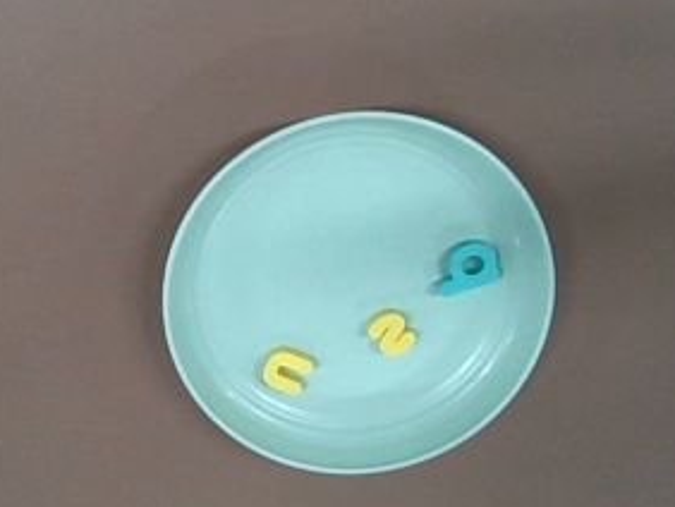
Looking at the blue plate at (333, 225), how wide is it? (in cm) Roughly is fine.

That'd be about 20 cm.

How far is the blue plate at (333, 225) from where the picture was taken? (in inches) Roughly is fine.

About 19 in from the camera.

